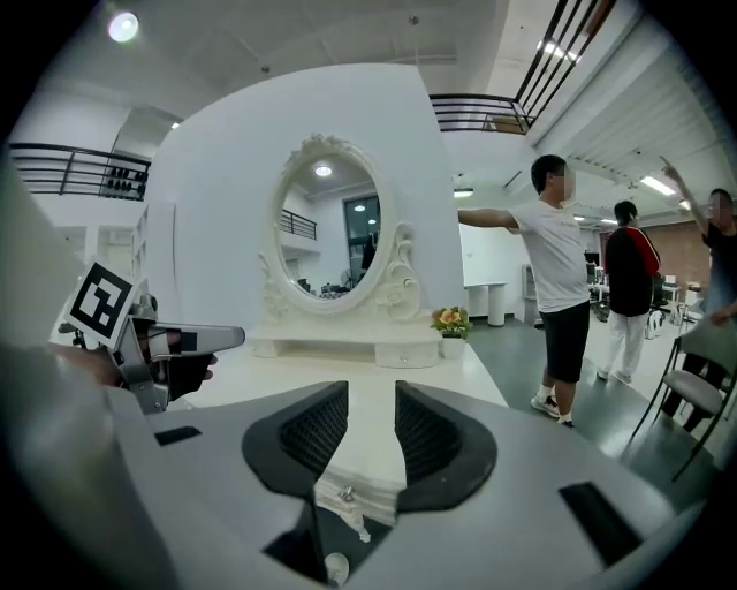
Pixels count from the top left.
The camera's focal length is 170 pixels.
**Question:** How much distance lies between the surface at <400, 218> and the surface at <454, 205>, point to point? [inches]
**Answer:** 7.7 inches

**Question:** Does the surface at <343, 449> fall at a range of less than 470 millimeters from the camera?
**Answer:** Yep

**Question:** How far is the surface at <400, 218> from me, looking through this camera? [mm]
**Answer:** 535 millimeters

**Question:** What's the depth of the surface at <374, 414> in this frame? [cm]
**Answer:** 30.4 centimeters

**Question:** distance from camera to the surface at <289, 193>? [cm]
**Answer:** 64.7 centimeters

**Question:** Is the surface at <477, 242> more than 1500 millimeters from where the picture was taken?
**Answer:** Yep

